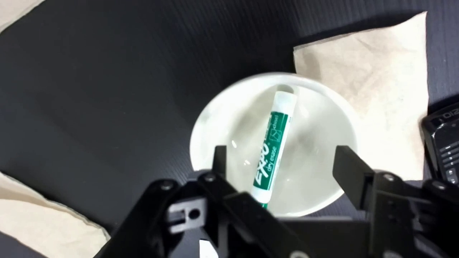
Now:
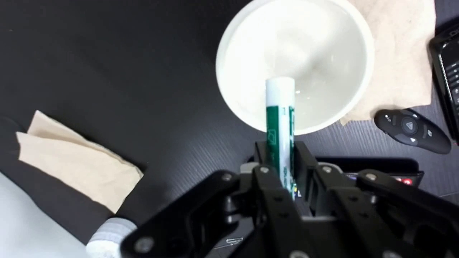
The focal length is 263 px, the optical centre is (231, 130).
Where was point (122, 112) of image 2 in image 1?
[88, 173]
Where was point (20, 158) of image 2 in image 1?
out of view
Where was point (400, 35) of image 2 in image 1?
[391, 112]
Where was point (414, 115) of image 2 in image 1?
hidden
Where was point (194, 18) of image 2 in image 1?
[170, 84]
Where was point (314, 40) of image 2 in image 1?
[300, 114]
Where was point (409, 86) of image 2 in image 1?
[401, 161]
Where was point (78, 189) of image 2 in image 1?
[36, 249]
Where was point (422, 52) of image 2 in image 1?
[414, 129]
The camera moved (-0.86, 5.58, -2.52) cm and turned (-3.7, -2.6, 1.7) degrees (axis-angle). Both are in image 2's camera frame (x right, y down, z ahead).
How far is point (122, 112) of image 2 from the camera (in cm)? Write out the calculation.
Same point in image 1: (88, 173)
Lens distortion: small
Corrected for the turn = (88, 173) rotated by (3.7, 2.6, -1.7) degrees = (105, 159)
Shift in y = 159 − 112 = 47 px
Pixels from centre = 159 − 130 = 29 px
Depth = (focal length × move down − pixels from centre × move ahead) ÷ shift = (263 × 5.58 − 29 × (-2.52)) ÷ 47 = (1467.54 − (-73.08)) ÷ 47 = 1540.62 ÷ 47 = 32.8 cm
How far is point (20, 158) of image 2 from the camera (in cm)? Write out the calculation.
Same point in image 1: out of view, so can't triangulate
Depth ≈ 39.0 cm
